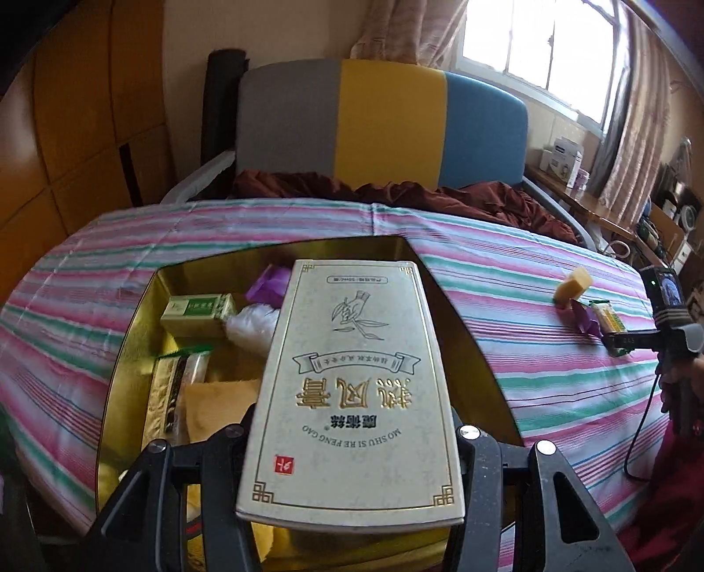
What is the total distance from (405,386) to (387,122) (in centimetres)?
94.4

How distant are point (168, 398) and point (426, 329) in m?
0.189

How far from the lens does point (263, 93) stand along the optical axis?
2.286 ft

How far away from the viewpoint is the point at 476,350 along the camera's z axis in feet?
0.589

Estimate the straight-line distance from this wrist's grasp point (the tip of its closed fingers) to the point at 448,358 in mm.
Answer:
124

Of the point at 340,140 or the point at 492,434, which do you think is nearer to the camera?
the point at 492,434

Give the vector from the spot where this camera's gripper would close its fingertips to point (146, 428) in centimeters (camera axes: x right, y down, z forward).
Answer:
(-15.3, 5.6, 1.6)

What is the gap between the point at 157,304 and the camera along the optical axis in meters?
0.225

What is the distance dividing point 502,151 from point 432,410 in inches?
43.11

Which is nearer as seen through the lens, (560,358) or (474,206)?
(560,358)

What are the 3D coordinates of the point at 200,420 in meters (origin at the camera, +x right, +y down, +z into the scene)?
(-0.095, 0.072, 0.142)

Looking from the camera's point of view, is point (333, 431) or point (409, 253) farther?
point (409, 253)

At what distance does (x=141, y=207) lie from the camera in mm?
460

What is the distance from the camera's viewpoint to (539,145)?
962 millimetres

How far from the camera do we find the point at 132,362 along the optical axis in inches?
6.68

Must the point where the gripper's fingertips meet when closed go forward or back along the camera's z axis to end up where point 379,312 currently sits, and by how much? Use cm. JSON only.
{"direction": "back", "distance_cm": 3.5}

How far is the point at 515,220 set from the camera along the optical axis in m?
0.582

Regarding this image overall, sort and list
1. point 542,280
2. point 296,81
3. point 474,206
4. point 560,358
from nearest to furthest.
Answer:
point 560,358
point 542,280
point 474,206
point 296,81

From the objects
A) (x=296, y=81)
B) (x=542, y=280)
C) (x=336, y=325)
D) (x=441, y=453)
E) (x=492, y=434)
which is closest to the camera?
(x=441, y=453)

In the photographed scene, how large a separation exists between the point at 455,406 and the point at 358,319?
6.34 inches

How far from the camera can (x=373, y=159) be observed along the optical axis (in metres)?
0.831

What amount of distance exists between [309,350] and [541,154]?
1.606 meters

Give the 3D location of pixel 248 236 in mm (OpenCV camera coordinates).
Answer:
(-146, -103, 361)

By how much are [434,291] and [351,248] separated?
0.328ft

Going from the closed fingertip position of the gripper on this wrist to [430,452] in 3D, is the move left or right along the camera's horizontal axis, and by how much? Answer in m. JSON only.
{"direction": "right", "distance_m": 0.022}

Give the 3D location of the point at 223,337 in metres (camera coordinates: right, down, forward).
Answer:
(-0.119, 0.028, 0.234)

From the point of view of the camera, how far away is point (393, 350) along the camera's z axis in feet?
0.285
